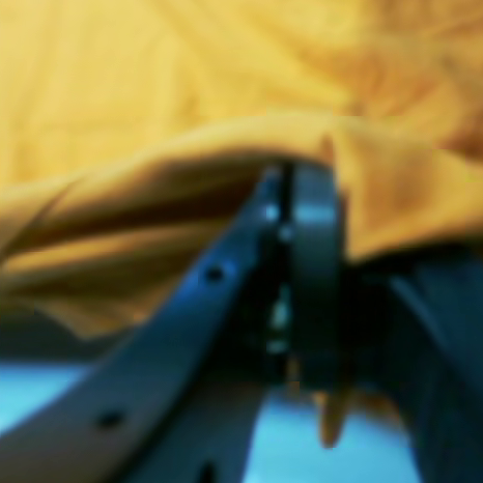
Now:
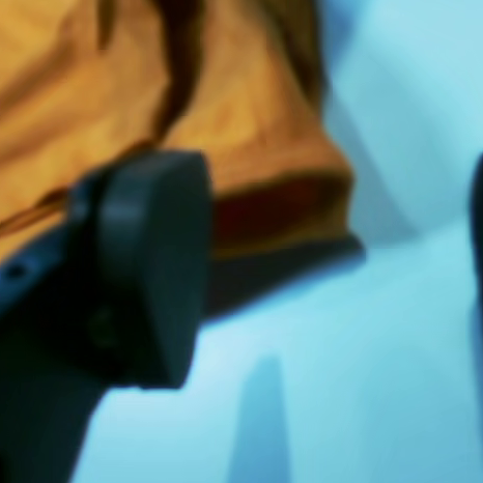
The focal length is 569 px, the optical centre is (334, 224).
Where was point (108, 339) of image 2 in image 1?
on the gripper
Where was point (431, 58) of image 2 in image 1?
out of view
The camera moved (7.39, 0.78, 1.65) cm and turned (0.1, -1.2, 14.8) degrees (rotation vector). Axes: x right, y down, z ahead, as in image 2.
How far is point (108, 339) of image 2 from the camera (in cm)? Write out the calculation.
In image 1: it moves with the camera, so can't triangulate
Depth ≈ 8.6 cm
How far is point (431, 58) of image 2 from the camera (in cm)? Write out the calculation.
In image 1: out of view, so can't triangulate
Depth ≈ 16.9 cm
